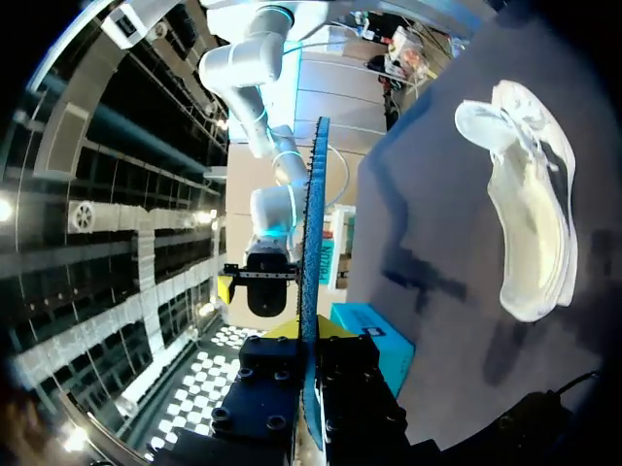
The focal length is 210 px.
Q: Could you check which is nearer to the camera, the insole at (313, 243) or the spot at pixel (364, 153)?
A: the insole at (313, 243)
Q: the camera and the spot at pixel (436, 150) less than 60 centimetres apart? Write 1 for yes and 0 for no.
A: 1
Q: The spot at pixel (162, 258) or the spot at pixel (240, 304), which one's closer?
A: the spot at pixel (240, 304)
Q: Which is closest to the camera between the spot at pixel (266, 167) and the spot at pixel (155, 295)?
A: the spot at pixel (266, 167)
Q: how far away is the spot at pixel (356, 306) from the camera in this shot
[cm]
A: 70 centimetres
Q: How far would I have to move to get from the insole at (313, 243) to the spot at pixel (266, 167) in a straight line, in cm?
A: 224 centimetres
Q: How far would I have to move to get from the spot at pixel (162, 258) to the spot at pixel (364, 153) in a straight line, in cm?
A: 528 centimetres
